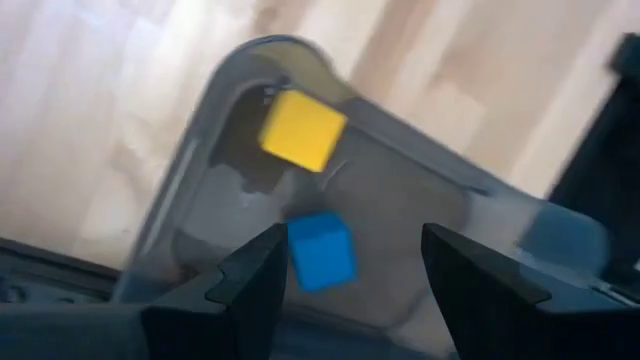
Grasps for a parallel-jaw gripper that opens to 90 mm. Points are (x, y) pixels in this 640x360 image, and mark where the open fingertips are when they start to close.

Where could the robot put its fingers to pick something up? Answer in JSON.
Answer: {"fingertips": [[246, 104], [336, 146]]}

